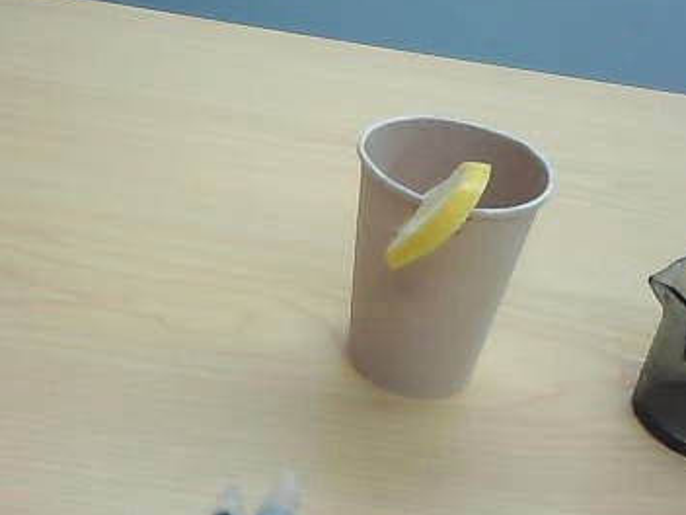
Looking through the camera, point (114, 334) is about 36 centimeters away.
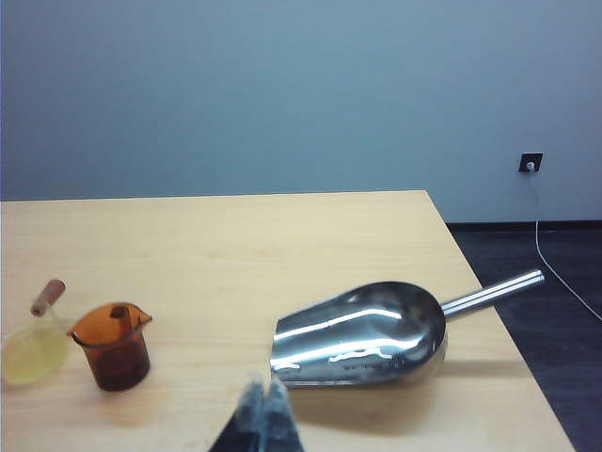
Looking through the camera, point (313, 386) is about 40 centimeters away.
